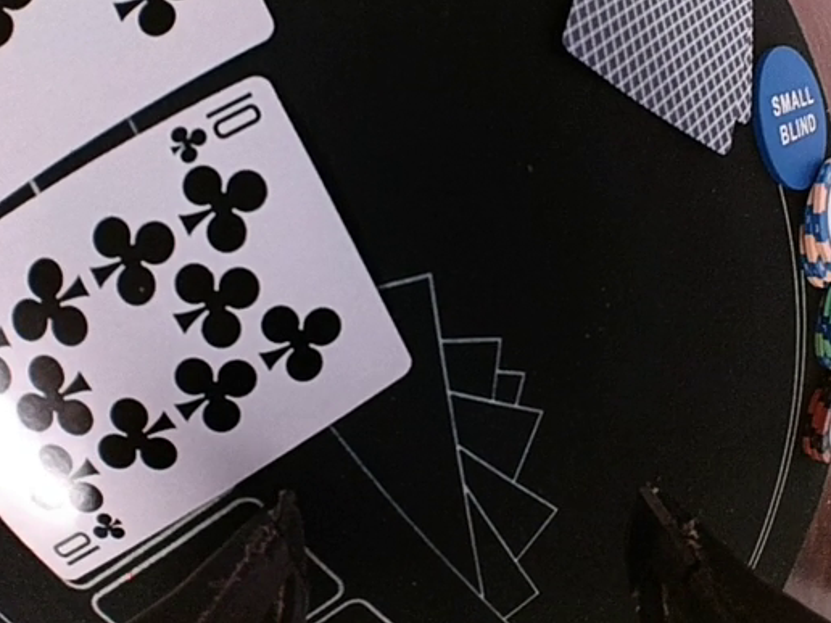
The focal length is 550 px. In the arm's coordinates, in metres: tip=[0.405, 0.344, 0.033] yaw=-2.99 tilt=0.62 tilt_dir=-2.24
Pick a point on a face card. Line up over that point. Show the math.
Face card: pixel (173, 317)
Spot straight below the gripper: (436, 493)
Gap right in the picture: about -0.048 m
Gap up in the picture: about 0.042 m
Picture right, in the arm's axes = (cos(yaw), sin(yaw)) = (cos(-2.99), sin(-2.99)) = (-0.989, -0.151)
Picture up, in the arm's axes = (-sin(yaw), cos(yaw)) = (0.151, -0.989)
Move = gap right * picture right + gap up * picture up = -0.048 * (-0.989, -0.151) + 0.042 * (0.151, -0.989) = (0.054, -0.034) m
Goal = tip + move = (0.405, 0.344) + (0.054, -0.034) = (0.459, 0.310) m
Length of the move = sqrt(0.054^2 + (-0.034)^2) = 0.064 m
Lined up to begin with (within 0.02 m)? 0.064 >= 0.02, so no
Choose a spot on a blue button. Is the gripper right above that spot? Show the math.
Blue button: pixel (788, 97)
Spot straight below the gripper: (436, 493)
Gap right in the picture: about 0.124 m
Gap up in the picture: about 0.096 m
Picture right, in the arm's axes = (cos(yaw), sin(yaw)) = (cos(-2.99), sin(-2.99)) = (-0.989, -0.151)
Picture up, in the arm's axes = (-sin(yaw), cos(yaw)) = (0.151, -0.989)
Move = gap right * picture right + gap up * picture up = 0.124 * (-0.989, -0.151) + 0.096 * (0.151, -0.989) = (-0.108, -0.114) m
Goal = tip + move = (0.405, 0.344) + (-0.108, -0.114) = (0.297, 0.230) m
Length of the move = sqrt((-0.108)^2 + (-0.114)^2) = 0.157 m
Lined up (within 0.02 m)? 0.157 >= 0.02, so no
